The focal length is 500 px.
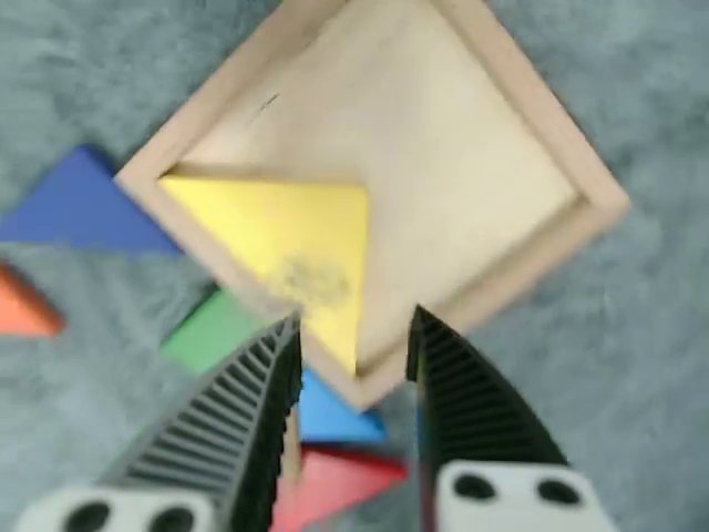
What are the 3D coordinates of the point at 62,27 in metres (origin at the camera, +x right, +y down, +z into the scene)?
(-0.089, -0.074, 0.161)

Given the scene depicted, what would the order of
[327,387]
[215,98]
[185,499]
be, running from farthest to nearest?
[327,387]
[215,98]
[185,499]

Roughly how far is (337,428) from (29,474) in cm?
13.6

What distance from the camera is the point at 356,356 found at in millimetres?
192

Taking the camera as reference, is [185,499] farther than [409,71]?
No

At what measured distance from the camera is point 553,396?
7.70 inches

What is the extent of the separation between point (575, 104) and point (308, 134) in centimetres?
8.8

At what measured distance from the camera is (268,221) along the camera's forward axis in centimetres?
16.4

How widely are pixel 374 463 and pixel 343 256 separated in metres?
0.09

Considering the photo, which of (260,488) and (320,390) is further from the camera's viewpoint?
(320,390)

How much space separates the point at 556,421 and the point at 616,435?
1.02 inches

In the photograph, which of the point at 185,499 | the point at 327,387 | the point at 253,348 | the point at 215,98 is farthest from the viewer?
the point at 327,387

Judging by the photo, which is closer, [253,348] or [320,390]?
[253,348]

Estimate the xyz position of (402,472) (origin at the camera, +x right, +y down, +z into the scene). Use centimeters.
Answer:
(2.4, 8.6, 20.4)

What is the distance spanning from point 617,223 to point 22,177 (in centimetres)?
20.7

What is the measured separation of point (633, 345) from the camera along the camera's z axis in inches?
7.51

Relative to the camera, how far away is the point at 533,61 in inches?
6.38

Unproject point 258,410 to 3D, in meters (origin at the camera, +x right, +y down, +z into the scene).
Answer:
(-0.015, 0.027, 0.091)

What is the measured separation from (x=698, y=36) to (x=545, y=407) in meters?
0.14

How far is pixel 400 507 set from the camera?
0.21 meters

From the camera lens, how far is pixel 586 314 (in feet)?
0.61

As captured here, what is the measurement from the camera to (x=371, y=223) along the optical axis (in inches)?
6.80

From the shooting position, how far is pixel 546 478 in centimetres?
7.5
